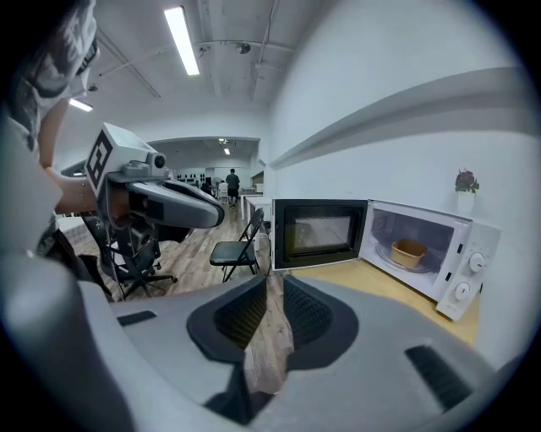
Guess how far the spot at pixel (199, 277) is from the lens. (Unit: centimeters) 124.2cm.
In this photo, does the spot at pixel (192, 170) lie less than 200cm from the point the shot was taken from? No.
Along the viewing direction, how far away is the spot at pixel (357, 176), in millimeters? 798mm.
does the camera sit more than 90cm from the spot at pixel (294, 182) Yes.
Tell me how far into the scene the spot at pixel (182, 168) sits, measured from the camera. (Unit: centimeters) 399.6cm.
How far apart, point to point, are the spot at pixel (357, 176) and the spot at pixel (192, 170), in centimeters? 499.1cm.
